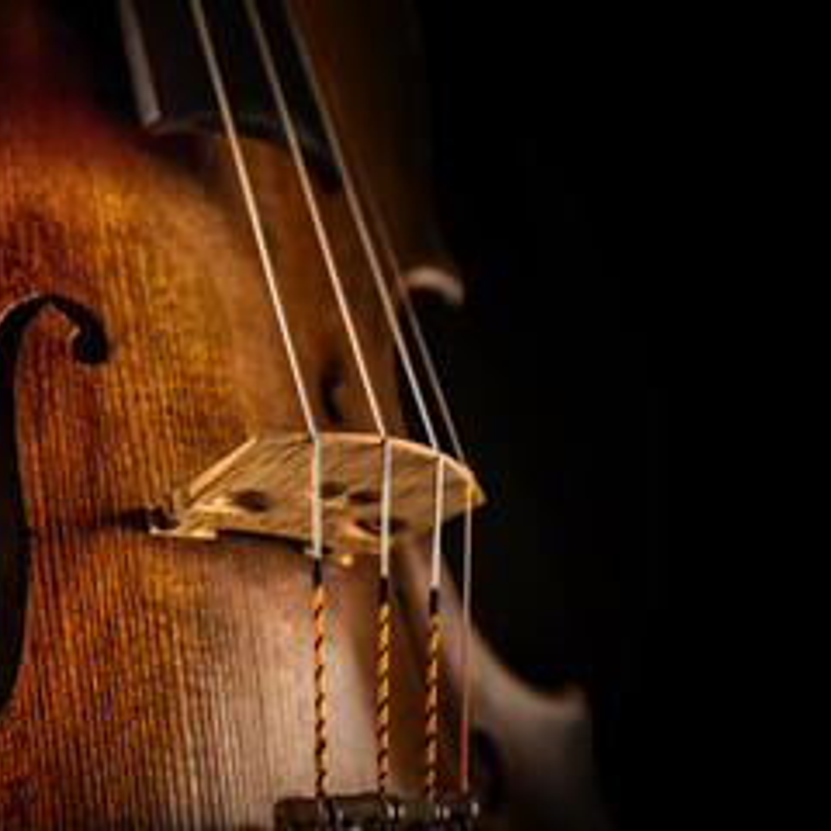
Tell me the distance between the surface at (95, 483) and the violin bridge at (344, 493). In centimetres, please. About 3.5 centimetres
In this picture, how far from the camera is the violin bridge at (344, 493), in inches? About 11.6 inches
